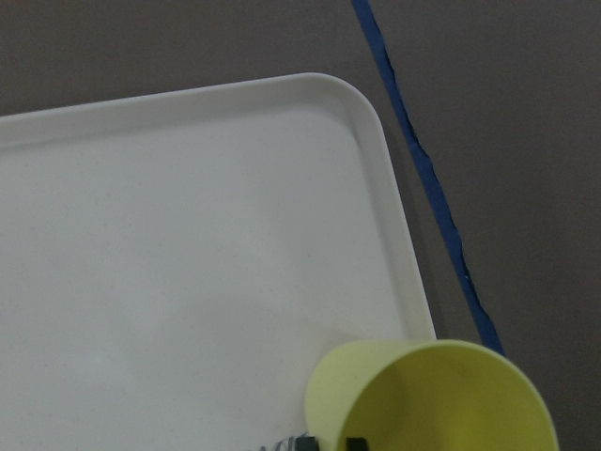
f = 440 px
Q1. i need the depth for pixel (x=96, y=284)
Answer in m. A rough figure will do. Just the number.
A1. 0.20

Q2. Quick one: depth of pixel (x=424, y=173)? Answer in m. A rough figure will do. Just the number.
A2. 0.24

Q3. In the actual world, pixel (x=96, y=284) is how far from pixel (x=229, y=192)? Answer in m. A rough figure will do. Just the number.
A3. 0.07

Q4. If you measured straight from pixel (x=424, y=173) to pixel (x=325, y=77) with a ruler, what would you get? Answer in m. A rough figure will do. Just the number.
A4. 0.07

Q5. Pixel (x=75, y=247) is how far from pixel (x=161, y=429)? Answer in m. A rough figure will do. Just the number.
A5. 0.09

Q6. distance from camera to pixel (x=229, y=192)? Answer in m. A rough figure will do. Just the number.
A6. 0.21

